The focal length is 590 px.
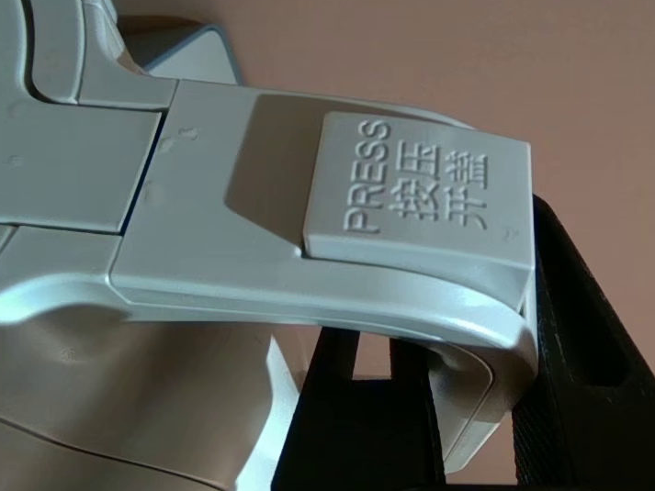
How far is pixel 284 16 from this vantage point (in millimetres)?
357

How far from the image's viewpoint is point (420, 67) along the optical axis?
1.109 ft

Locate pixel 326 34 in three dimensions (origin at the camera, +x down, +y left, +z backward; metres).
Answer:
(-0.126, 0.000, -0.353)

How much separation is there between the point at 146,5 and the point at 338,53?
128 mm

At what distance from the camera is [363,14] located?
13.09 inches

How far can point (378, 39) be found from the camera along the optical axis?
0.338 m

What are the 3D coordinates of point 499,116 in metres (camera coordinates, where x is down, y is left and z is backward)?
(-0.076, -0.101, -0.335)

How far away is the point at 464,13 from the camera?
304 millimetres

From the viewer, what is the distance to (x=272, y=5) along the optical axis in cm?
35.4

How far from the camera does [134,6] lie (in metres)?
0.391

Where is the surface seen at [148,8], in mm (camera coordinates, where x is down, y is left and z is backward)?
(-150, 112, -388)

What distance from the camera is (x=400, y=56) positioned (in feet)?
1.116

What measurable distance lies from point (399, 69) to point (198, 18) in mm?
132

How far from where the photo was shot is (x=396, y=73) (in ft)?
1.145
